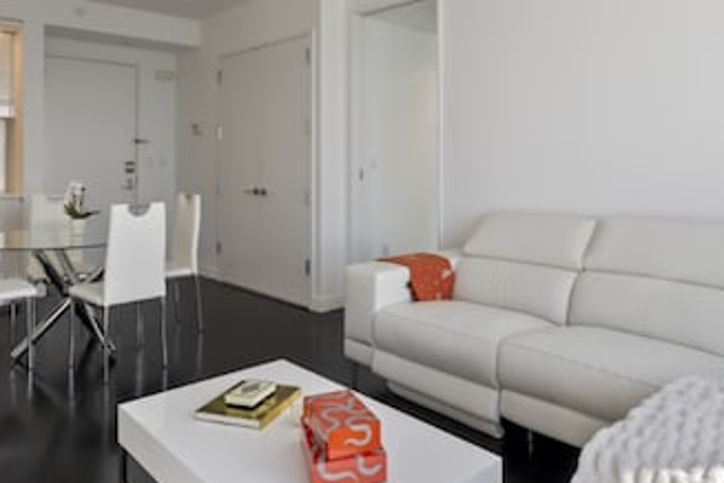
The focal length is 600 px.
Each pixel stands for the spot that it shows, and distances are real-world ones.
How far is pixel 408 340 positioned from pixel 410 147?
2.75m

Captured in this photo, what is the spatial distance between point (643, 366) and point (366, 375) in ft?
5.30

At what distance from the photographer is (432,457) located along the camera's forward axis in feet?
5.74

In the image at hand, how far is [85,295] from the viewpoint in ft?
11.4

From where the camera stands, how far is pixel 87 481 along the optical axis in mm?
2397

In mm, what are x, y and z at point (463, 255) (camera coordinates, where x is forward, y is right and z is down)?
(3387, 586, 63)

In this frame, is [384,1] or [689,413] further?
[384,1]

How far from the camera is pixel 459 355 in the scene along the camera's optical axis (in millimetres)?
2610

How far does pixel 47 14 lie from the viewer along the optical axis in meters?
5.11

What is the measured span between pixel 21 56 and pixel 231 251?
2455mm

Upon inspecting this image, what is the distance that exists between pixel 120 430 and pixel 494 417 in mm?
1394

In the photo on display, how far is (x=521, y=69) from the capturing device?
3437mm

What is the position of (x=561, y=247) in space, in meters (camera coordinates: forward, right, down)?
(3.00, 1.02, 0.02)

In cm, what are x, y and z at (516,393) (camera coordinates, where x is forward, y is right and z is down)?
(244, 62, 58)

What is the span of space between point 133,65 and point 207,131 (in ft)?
3.79

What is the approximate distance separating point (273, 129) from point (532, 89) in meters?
2.49

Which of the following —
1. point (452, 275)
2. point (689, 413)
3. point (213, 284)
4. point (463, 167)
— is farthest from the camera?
point (213, 284)

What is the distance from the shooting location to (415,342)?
2.79 m

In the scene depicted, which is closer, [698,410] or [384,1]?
[698,410]

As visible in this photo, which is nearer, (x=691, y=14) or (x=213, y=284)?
(x=691, y=14)

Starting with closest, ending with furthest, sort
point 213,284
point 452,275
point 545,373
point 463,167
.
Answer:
point 545,373 → point 452,275 → point 463,167 → point 213,284

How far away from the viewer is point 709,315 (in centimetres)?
232

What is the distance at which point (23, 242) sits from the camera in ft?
11.1
